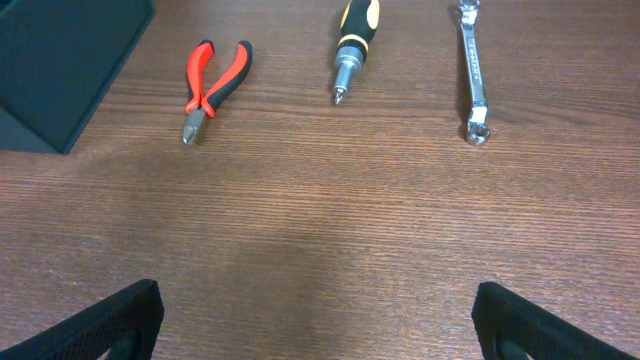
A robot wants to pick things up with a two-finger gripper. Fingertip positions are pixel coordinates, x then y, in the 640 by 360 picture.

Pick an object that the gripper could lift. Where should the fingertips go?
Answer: [[438, 84], [513, 92]]

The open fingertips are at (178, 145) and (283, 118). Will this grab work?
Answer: No

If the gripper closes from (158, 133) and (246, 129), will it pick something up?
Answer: No

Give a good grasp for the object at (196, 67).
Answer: [[176, 82], [261, 77]]

